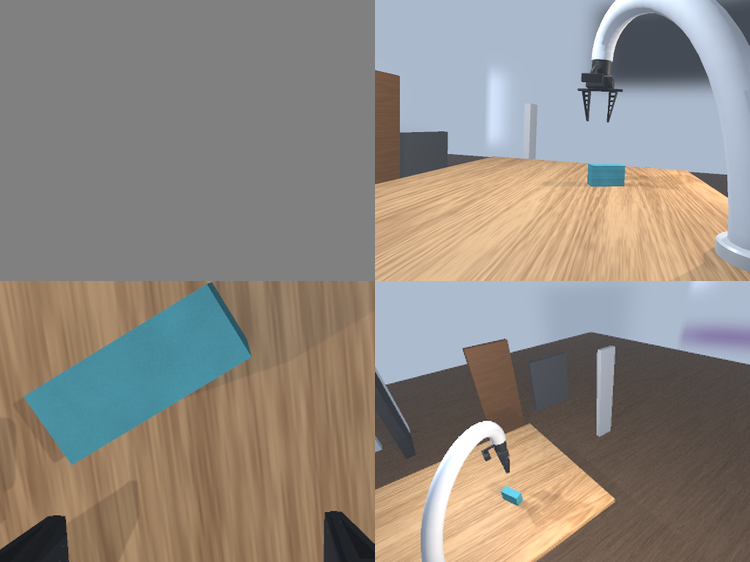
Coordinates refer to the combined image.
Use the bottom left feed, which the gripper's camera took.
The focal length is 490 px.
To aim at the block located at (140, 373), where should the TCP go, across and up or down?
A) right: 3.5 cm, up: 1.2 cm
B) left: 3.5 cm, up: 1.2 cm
B
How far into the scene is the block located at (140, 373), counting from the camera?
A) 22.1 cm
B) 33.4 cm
A
